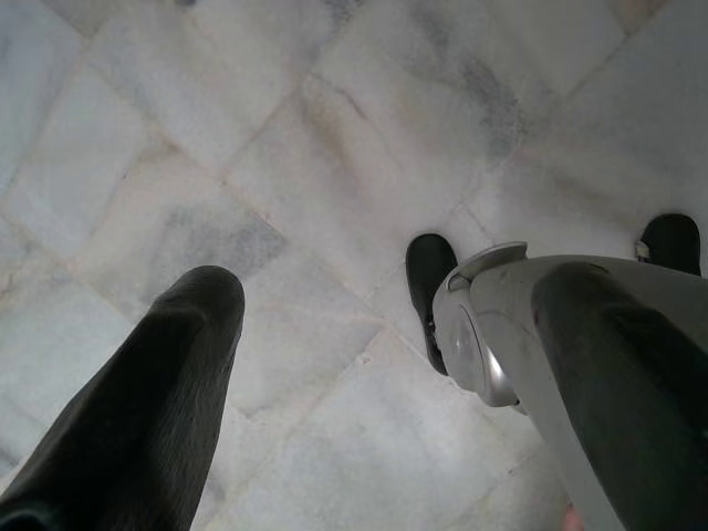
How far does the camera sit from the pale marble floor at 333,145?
About 0.598 metres.
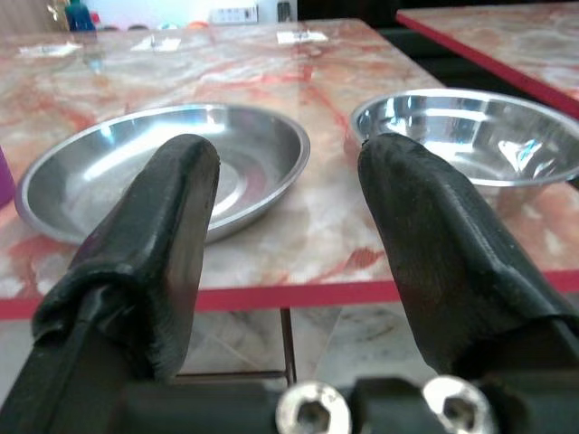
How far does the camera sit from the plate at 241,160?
About 0.293 metres.
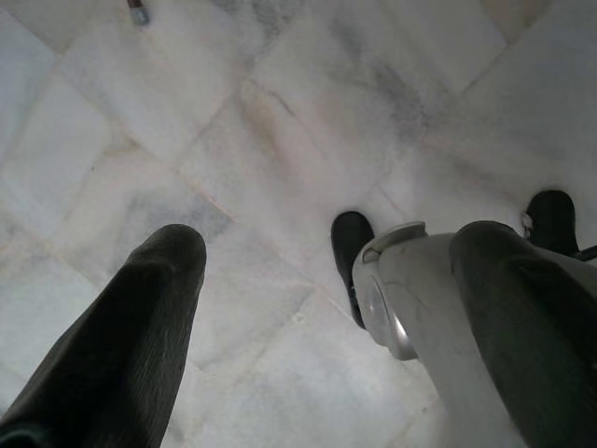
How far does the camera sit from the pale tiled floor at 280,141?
About 0.602 metres.
